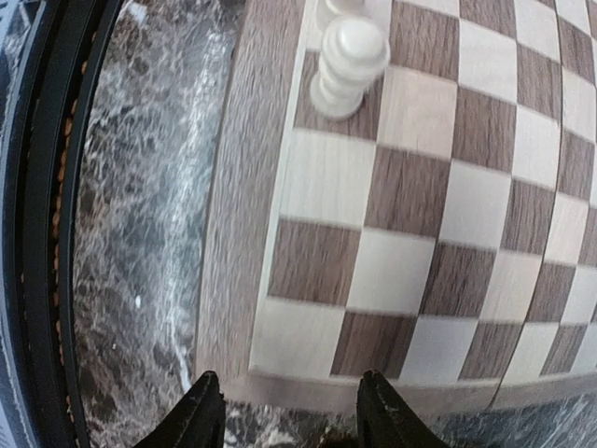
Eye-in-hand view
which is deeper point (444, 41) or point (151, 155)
Point (151, 155).
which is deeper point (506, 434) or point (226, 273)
Point (506, 434).
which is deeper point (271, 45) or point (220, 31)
Point (220, 31).
